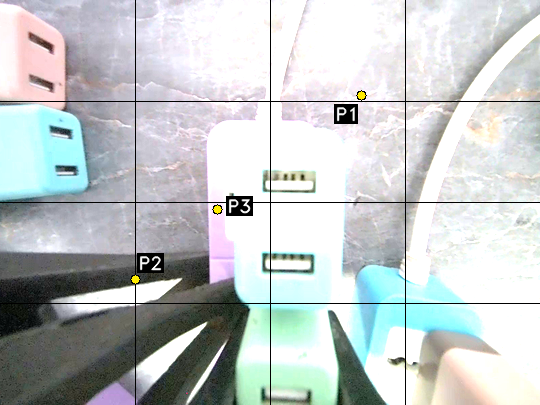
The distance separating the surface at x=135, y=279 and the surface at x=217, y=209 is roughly 1.6 in.
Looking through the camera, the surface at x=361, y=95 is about 4.6 in away.
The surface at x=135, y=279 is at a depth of 3.8 in.
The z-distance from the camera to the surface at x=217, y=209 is 4.0 in.
